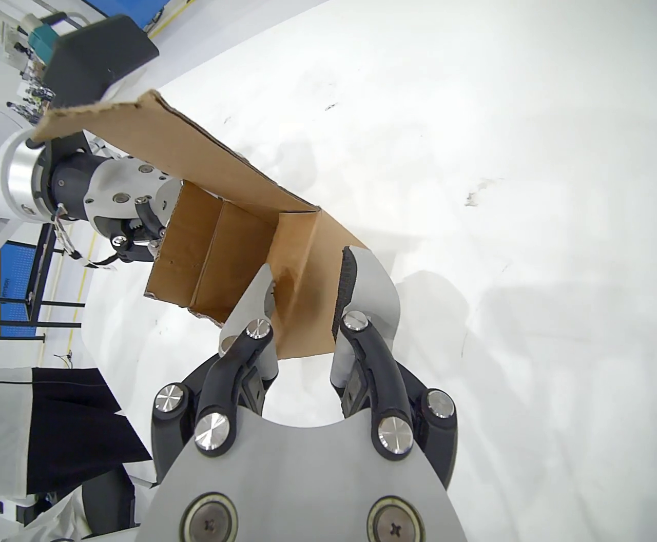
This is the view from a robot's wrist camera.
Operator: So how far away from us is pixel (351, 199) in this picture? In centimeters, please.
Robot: 20.2 centimeters
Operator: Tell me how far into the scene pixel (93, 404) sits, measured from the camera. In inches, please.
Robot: 26.2 inches
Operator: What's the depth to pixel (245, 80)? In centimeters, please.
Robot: 32.5 centimeters
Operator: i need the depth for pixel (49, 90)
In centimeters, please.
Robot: 12.8 centimeters
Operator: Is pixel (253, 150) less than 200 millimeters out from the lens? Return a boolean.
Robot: false
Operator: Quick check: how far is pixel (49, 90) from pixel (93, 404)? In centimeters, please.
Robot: 85.7 centimeters
